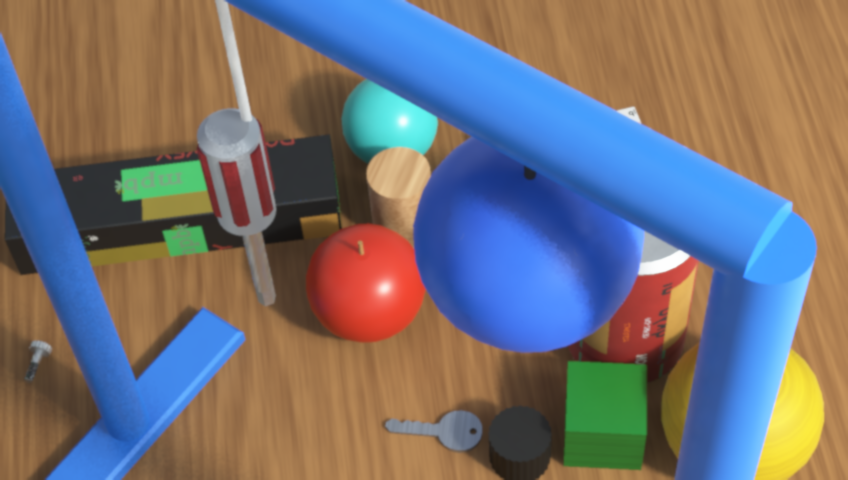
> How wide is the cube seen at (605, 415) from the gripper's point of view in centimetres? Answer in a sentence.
A grasp on the cube seen at (605, 415) requires a jaw opening of about 4.1 cm.
